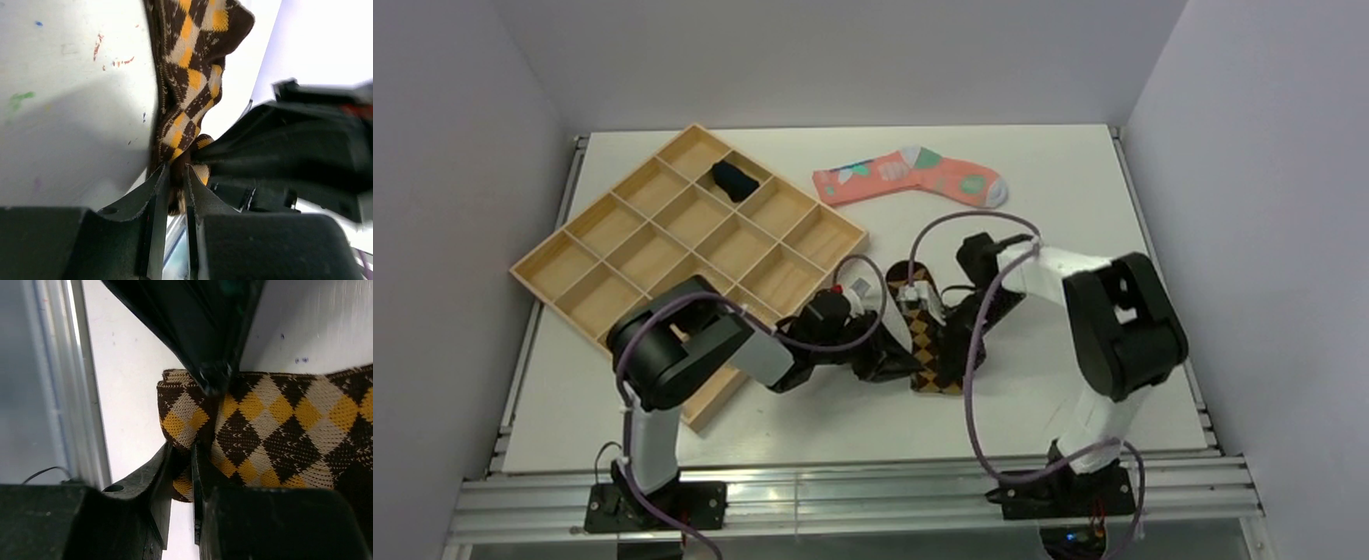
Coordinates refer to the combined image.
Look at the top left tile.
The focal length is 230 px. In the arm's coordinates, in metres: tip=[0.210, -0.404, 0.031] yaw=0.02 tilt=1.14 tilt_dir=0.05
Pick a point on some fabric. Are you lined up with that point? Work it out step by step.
Fabric: pixel (189, 87)
Going straight down, the gripper lands at: (153, 159)
Gap right in the image ≈ 0.029 m
Gap up in the image ≈ 0.042 m
Image right, in the arm's axes = (cos(yaw), sin(yaw)) = (cos(0.02), sin(0.02)) = (1.000, 0.020)
Image up, in the arm's axes = (-sin(yaw), cos(yaw)) = (-0.020, 1.000)
Move = gap right × image right + gap up × image up = 0.029 × (1.000, 0.020) + 0.042 × (-0.020, 1.000) = (0.028, 0.043) m
Target = tip + move = (0.210, -0.404) + (0.028, 0.043) = (0.238, -0.361) m
Distance to move = √(0.028² + 0.043²) = 0.051 m
Lined up (within 0.02 m)? 0.051 ≥ 0.02, so no
